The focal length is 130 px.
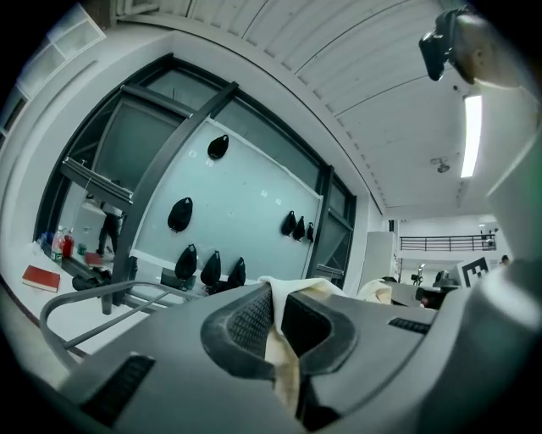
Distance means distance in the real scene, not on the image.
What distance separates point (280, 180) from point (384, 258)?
5.957 feet

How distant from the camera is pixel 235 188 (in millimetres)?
1052

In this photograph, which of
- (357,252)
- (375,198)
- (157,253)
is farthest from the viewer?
(375,198)

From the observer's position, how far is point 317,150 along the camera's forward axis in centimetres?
161.5

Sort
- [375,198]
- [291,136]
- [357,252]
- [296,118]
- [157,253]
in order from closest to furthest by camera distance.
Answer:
[157,253]
[296,118]
[291,136]
[357,252]
[375,198]

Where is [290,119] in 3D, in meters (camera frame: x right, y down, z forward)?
(0.208, -1.145, 1.298)

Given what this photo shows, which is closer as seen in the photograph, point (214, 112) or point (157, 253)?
point (157, 253)

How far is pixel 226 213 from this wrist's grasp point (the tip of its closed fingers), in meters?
0.968

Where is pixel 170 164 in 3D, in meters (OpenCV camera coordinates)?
(-0.733, -0.370, 0.748)

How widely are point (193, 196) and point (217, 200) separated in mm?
183

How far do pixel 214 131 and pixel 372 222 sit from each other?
2.732m

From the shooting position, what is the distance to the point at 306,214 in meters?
1.500

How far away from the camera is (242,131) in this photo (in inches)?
47.06

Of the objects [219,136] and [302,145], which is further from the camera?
[302,145]

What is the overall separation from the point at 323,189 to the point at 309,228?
0.635 m

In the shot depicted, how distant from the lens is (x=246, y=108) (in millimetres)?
1231

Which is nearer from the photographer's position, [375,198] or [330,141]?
[330,141]

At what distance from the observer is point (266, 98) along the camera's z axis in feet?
3.675

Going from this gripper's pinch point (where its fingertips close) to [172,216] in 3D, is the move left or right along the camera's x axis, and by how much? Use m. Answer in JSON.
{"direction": "left", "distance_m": 0.674}

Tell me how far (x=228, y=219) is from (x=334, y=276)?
1.681 m

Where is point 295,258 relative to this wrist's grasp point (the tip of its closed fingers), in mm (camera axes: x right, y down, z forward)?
(252, 420, 1256)

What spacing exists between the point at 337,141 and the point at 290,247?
4.850 ft

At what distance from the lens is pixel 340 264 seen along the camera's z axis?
1.879 metres

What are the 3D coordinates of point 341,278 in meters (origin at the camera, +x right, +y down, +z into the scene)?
(1.116, 1.006, 1.808)

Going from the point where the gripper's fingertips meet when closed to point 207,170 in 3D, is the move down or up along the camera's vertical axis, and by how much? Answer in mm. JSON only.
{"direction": "up", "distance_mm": 417}

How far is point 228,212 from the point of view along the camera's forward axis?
3.301ft

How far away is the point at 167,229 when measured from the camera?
2.458ft
